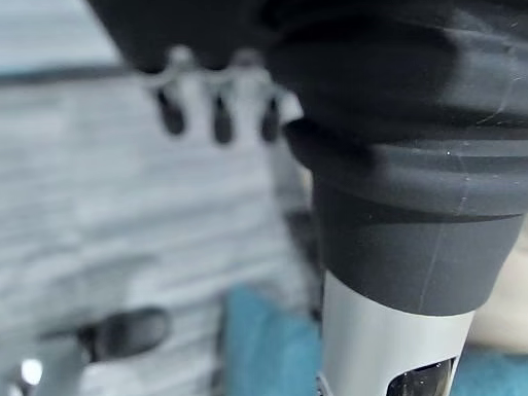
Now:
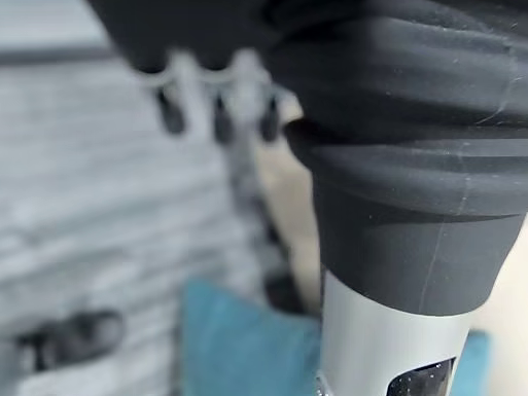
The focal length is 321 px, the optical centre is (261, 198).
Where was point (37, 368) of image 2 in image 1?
[90, 360]
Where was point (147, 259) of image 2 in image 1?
[194, 262]
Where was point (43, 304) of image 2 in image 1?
[99, 299]
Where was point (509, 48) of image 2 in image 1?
on the gripper
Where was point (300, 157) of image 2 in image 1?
on the gripper
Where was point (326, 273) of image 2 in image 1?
on the gripper
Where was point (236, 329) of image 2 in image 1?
[283, 337]
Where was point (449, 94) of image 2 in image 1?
on the gripper
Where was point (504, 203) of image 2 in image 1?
on the gripper
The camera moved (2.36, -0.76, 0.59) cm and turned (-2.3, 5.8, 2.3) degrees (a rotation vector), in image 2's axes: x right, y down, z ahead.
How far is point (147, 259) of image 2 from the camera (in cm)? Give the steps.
In image 1: (194, 262)
Lens distortion: small
Without the rotation = (194, 262) rotated by (2.3, -5.8, -2.3) degrees = (162, 254)
Parallax in x = 162 - 147 = 15 px
Pixels from centre = 162 - 261 = -99 px
Depth = (focal length * move right - pixels from centre * move ahead) / parallax = (321 * 2.36 - (-99) * 0.59) / 15 = (757.56 - (-58.41)) / 15 = 815.97 / 15 = 54.4 cm
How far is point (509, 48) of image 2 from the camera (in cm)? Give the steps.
In image 1: it moves with the camera, so can't triangulate
Depth by eye ≈ 6.1 cm
